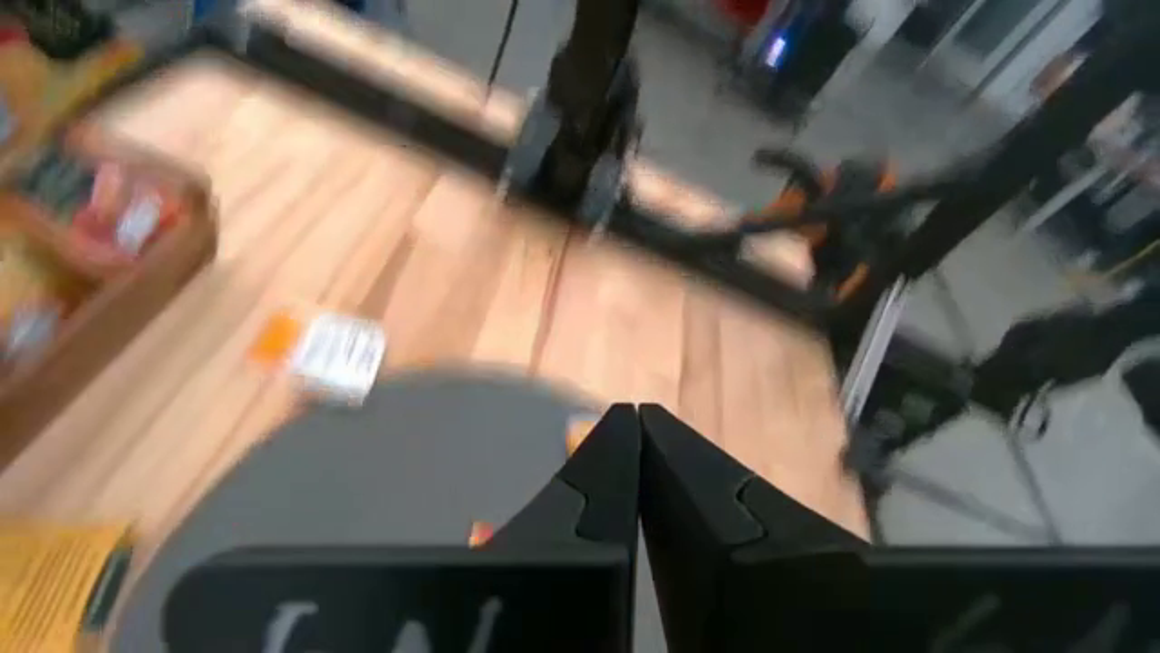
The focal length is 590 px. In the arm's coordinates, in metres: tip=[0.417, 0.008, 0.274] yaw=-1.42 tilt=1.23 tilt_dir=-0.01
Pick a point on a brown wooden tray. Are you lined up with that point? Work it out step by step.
Brown wooden tray: at (42, 383)
Spot straight below the gripper: below the picture
Gap right in the picture: about -0.205 m
Gap up in the picture: about 0.130 m
Picture right, in the arm's axes = (cos(yaw), sin(yaw)) = (cos(-1.42), sin(-1.42)) = (0.150, -0.989)
Picture up, in the arm's axes = (-sin(yaw), cos(yaw)) = (0.989, 0.150)
Move = gap right * picture right + gap up * picture up = -0.205 * (0.150, -0.989) + 0.130 * (0.989, 0.150) = (0.098, 0.222) m
New position = tip + move = (0.417, 0.008) + (0.098, 0.222) = (0.515, 0.230) m
Length of the move = sqrt(0.098^2 + 0.222^2) = 0.243 m
Lined up (within 0.02 m)? 0.243 >= 0.02, so no
